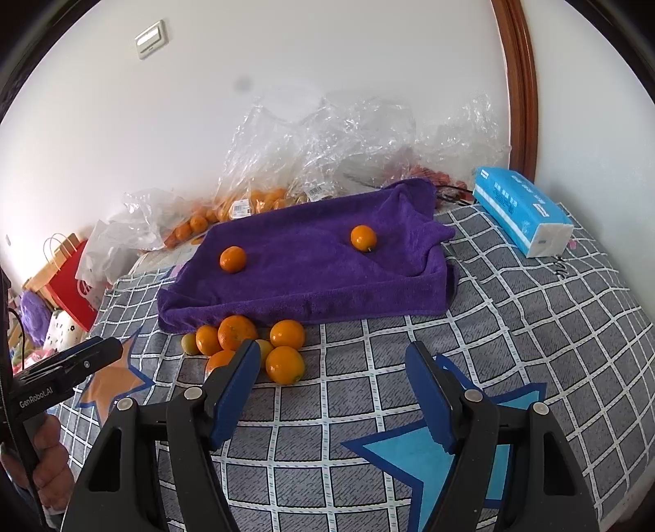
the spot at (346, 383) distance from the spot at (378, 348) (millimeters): 42
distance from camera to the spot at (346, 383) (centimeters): 19.9
